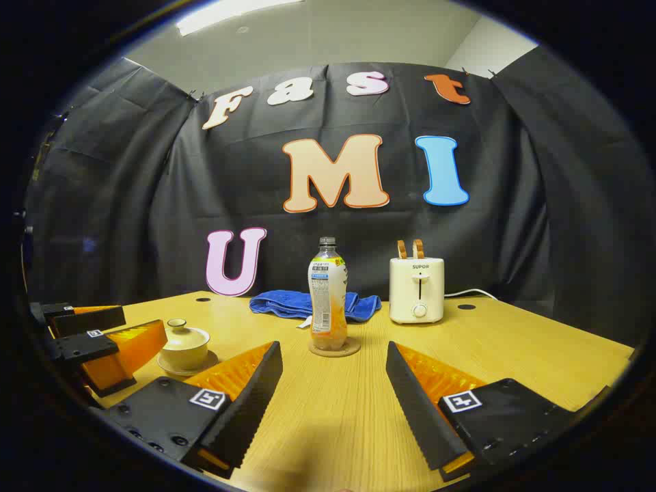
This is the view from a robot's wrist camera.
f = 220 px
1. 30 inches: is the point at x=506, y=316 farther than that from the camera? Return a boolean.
False
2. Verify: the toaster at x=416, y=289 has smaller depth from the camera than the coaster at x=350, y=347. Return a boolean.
False
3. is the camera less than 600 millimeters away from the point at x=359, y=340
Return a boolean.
True
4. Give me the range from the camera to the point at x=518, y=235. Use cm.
54.7
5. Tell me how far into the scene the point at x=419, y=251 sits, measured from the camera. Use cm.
53.5
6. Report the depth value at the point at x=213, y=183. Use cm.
90.0
